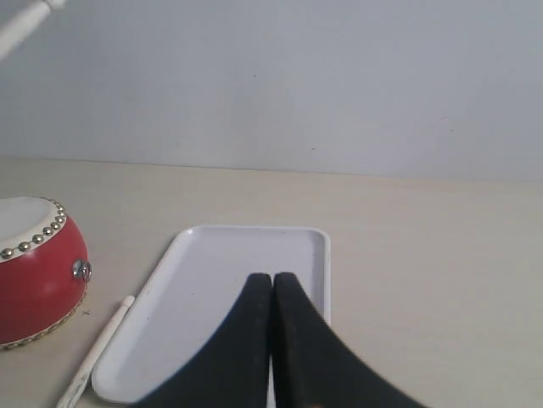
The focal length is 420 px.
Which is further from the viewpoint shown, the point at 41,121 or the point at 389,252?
the point at 41,121

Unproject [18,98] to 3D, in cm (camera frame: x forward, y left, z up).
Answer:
(78.4, 46.7, 16.7)

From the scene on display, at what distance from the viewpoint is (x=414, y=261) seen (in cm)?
47.7

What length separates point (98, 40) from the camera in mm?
685

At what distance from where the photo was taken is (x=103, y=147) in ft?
2.60

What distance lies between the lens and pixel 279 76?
640 mm

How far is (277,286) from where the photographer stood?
104 mm

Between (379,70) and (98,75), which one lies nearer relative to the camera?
(379,70)

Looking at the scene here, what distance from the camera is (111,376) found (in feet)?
1.17

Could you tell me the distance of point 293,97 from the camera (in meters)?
0.65

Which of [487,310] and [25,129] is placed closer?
[487,310]

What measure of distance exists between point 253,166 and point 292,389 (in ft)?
2.21

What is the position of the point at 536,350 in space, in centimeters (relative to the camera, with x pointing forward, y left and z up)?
(35.8, -22.7, -13.8)

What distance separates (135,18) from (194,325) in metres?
0.48

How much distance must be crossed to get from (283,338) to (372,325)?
335 millimetres

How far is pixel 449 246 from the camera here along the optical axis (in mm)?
499

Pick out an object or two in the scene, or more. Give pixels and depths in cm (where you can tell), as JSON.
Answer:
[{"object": "white tray", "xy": [230, 297]}, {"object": "red drum", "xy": [34, 267], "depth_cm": 37.2}]

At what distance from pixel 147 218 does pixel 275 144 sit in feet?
0.79
